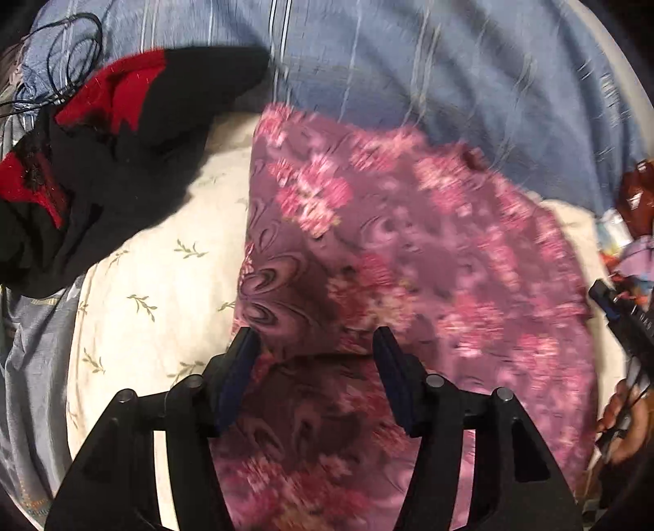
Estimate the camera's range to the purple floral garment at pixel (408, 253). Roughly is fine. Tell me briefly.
Roughly 160 millimeters.
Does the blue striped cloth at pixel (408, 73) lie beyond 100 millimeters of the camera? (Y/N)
Y
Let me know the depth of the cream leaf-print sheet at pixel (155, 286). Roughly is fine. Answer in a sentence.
That's 125 millimeters.
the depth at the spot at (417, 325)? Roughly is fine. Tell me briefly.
128 millimeters.
